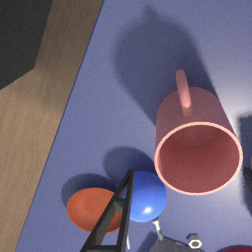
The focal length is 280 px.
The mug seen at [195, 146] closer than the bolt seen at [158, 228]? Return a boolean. True
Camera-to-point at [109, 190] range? 39.7 cm.
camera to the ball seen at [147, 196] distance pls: 34.4 cm.
